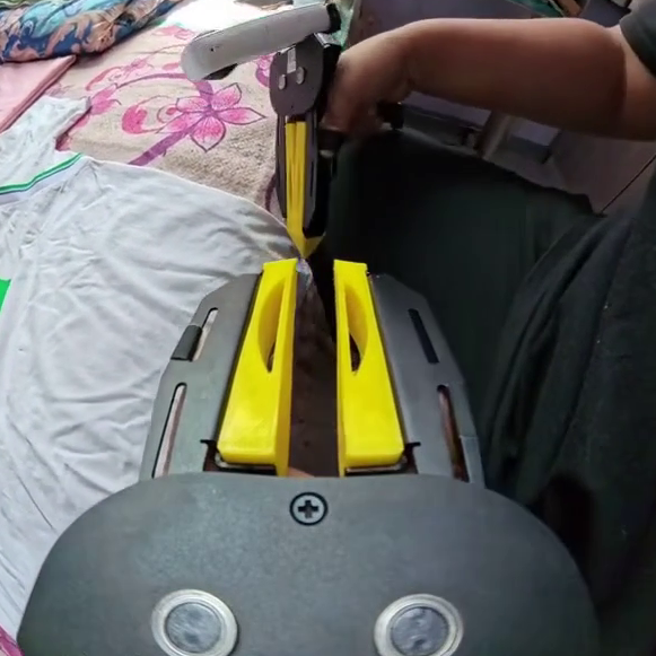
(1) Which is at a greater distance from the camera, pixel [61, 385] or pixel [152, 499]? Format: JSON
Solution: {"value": "pixel [61, 385]"}
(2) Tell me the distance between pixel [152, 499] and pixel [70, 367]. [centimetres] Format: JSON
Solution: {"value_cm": 68.9}
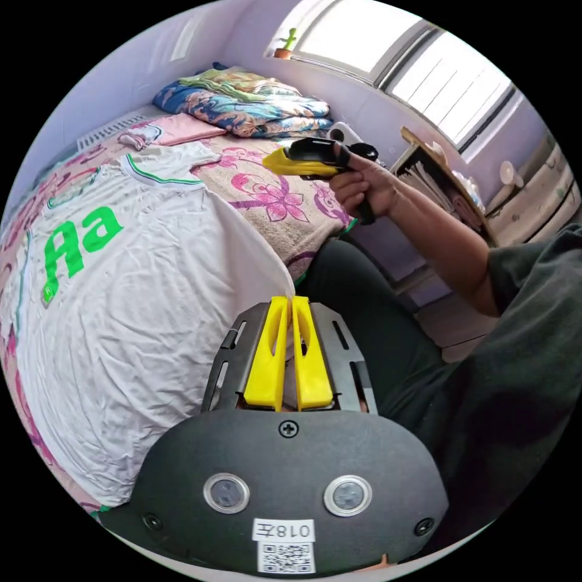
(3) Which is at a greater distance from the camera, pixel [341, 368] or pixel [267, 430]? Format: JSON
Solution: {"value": "pixel [341, 368]"}
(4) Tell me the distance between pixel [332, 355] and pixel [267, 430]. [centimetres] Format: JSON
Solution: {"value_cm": 4.5}
